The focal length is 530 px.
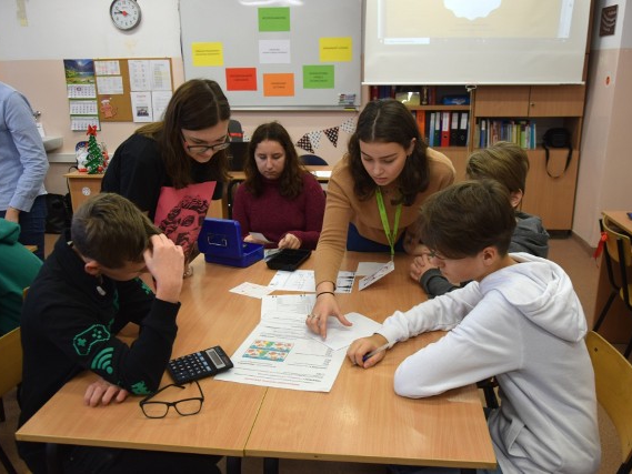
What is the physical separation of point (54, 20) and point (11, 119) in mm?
3365

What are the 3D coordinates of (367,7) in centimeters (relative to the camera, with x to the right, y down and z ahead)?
(47, -210, 486)

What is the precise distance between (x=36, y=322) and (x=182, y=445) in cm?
49

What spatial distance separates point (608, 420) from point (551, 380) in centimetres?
149

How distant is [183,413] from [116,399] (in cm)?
18

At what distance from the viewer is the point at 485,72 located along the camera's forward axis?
487cm

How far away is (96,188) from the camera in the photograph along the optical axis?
15.8 feet

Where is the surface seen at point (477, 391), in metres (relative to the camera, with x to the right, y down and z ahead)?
(0.38, 0.37, 1.26)

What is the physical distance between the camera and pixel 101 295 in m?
1.39

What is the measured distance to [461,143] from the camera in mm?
5184

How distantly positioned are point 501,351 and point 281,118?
14.9 feet

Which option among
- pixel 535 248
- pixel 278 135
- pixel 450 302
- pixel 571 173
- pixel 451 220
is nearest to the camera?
pixel 451 220

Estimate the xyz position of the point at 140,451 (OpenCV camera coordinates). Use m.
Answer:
(-0.42, 0.51, 1.28)

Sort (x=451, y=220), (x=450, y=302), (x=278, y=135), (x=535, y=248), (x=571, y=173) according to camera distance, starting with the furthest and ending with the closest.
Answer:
(x=571, y=173), (x=278, y=135), (x=535, y=248), (x=450, y=302), (x=451, y=220)

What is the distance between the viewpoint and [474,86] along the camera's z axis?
4890 mm

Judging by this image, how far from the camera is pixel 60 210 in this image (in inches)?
221

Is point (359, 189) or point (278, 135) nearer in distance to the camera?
point (359, 189)

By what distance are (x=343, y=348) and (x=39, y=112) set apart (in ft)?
17.6

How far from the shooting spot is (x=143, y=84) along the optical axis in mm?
5443

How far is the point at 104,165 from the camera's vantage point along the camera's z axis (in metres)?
5.04

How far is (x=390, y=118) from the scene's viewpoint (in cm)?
172

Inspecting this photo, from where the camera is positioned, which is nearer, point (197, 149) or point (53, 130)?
point (197, 149)

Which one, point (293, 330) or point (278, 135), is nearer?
point (293, 330)
